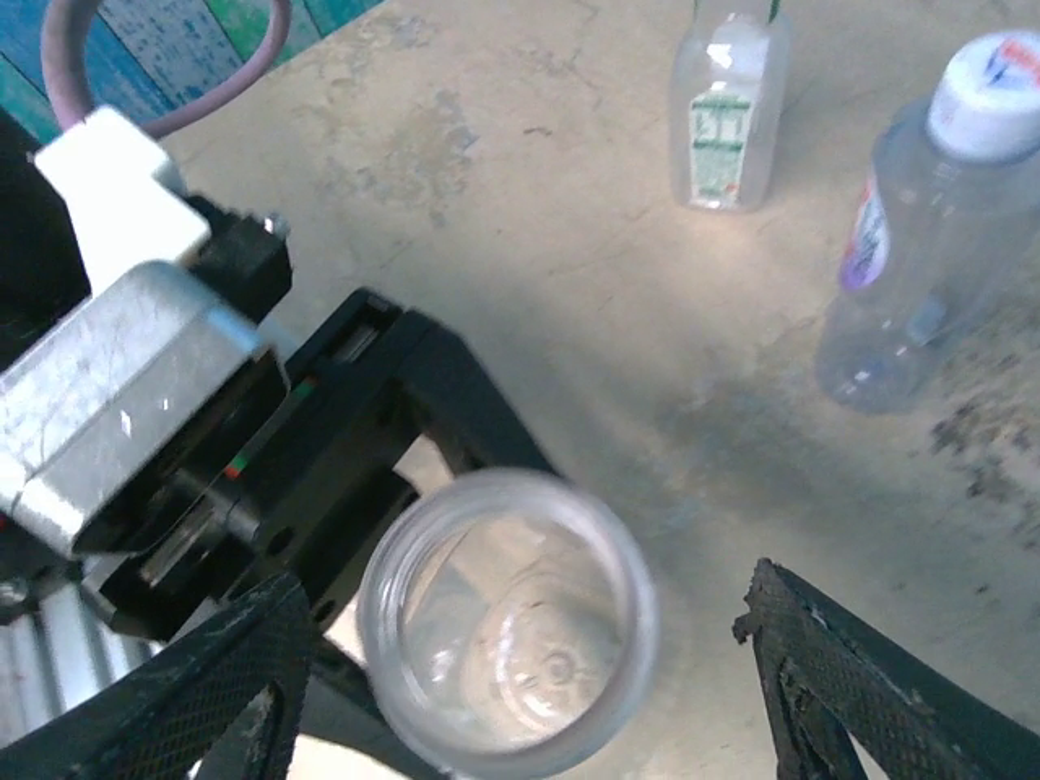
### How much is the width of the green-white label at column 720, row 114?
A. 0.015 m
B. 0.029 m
B.

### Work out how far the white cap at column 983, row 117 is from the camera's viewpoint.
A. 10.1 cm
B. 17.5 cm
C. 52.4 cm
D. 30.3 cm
B.

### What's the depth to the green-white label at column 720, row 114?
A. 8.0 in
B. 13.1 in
B.

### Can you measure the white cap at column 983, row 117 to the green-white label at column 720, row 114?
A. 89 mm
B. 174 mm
B.

